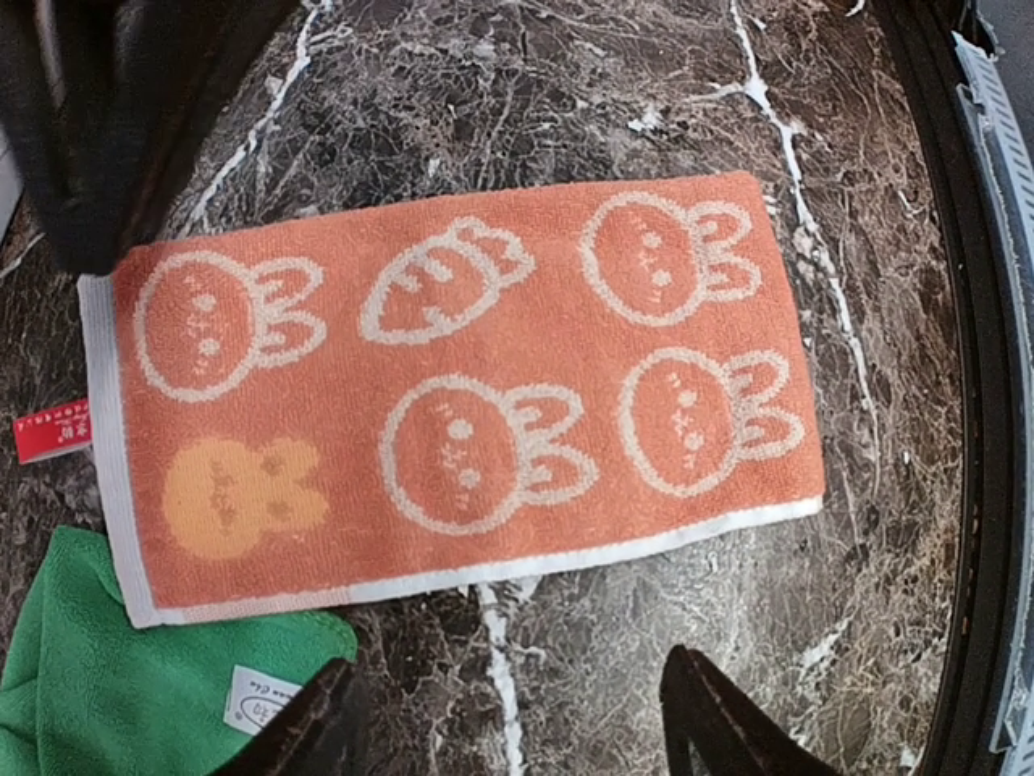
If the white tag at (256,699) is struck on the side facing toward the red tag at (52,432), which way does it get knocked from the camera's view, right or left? right
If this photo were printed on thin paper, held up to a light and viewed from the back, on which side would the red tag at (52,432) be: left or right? right
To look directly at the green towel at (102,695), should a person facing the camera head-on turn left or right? right
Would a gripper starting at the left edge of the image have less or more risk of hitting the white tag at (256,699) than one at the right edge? more
